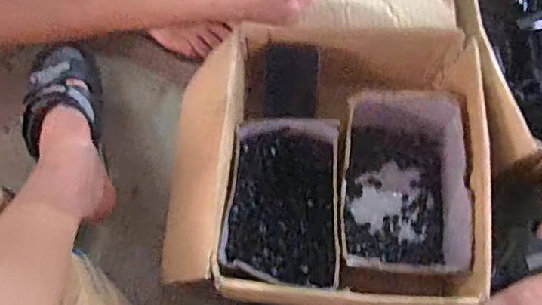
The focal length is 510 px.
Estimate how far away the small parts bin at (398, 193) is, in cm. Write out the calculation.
Endpoints: (408, 91), (409, 274)
Physical size ≈ 22.9 cm
Size in pixels = √((409 - 408)² + (274 - 91)²) = 183 px
Distance = focal length × physical size / size in pixels = 510 × 22.9 / 183 = 63.8 cm
